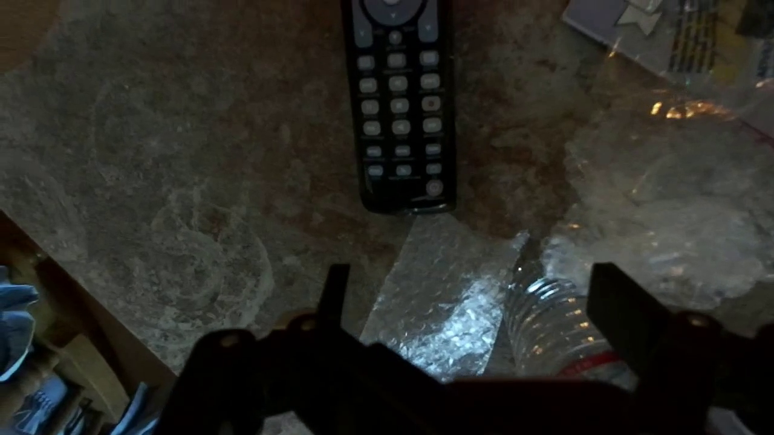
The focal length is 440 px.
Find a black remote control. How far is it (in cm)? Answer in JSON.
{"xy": [396, 29], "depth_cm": 17.7}
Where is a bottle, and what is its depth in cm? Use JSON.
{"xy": [541, 312], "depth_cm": 22.5}
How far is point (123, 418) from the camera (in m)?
0.612
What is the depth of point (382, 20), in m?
0.176
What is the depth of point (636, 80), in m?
0.202
